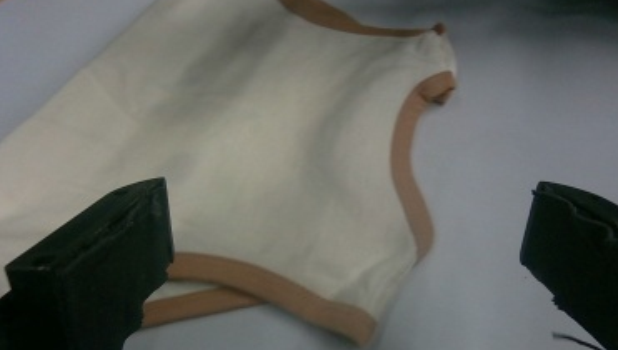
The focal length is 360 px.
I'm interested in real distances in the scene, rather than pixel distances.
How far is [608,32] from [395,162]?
8.36 inches

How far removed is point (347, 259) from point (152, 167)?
11.8 cm

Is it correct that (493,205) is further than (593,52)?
No

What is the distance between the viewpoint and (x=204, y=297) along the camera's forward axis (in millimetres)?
156

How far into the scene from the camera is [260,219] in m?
0.18

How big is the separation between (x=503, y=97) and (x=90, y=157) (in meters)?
0.25

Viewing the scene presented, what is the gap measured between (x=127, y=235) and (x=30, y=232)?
0.15 metres

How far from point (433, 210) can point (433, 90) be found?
0.273 ft

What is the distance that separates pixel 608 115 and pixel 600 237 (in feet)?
0.66

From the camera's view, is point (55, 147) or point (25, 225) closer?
point (25, 225)

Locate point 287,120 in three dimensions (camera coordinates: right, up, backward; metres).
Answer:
(-0.013, 0.032, -0.218)

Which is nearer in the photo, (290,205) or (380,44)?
(290,205)

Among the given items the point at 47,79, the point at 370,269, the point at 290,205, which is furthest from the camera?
the point at 47,79

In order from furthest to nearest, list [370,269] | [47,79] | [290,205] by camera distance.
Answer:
[47,79] > [290,205] > [370,269]

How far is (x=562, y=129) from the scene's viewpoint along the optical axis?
208 millimetres

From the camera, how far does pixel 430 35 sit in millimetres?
256

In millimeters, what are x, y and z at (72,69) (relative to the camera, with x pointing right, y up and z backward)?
(-165, 74, -253)

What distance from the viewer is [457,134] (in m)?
0.21

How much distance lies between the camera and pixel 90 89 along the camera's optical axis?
9.45 inches

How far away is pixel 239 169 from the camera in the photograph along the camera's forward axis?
0.20 metres

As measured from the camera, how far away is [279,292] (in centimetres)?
15.6

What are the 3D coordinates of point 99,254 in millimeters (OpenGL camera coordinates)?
(-36, -14, -62)

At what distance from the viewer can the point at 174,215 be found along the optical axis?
0.596ft
